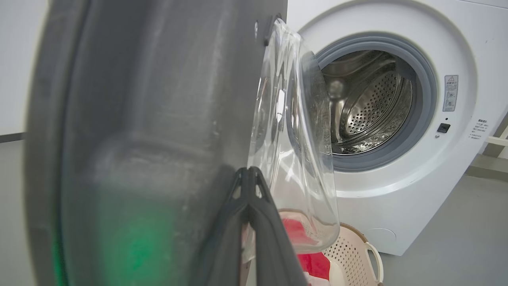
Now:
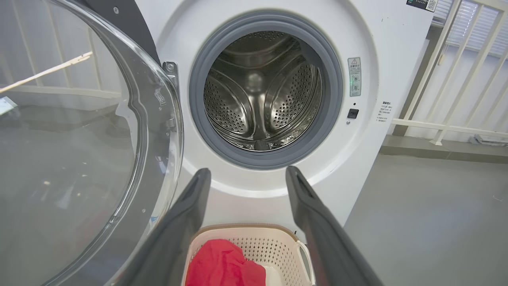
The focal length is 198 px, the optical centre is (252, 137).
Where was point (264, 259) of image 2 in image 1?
[328, 253]
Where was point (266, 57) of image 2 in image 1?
[352, 66]
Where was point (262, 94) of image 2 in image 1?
[342, 101]
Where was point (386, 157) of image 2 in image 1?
[471, 180]
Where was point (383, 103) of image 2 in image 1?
[479, 121]
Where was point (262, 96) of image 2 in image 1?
[341, 102]
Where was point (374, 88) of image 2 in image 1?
[471, 106]
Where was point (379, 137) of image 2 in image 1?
[469, 154]
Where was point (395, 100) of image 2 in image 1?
[493, 119]
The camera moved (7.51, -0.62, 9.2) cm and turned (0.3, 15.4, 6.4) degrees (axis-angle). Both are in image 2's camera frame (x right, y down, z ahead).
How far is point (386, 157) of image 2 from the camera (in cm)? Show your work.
Match in image 1: (471, 180)
Lens distortion: too large to triangulate
Depth by eye ≈ 118.4 cm
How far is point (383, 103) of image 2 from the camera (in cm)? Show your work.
Match in image 1: (479, 121)
Lens distortion: too large to triangulate
Depth by eye ≈ 41.5 cm
